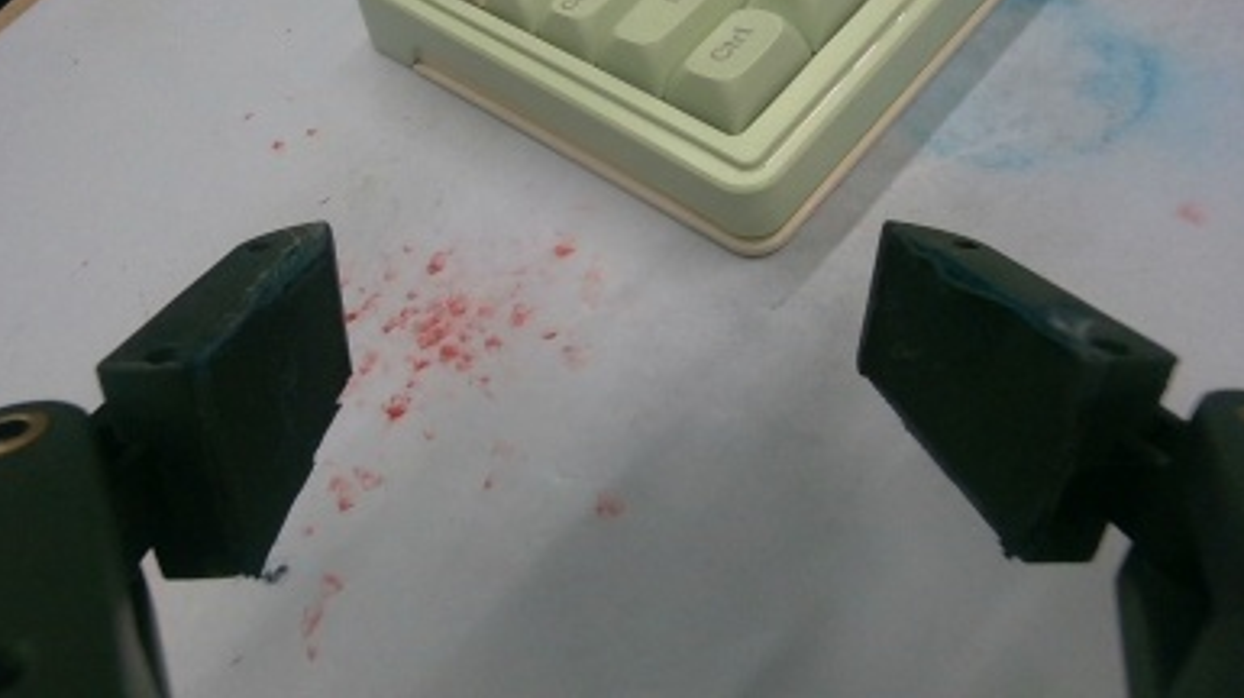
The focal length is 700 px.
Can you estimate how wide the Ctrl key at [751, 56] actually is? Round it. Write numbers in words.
Two centimetres
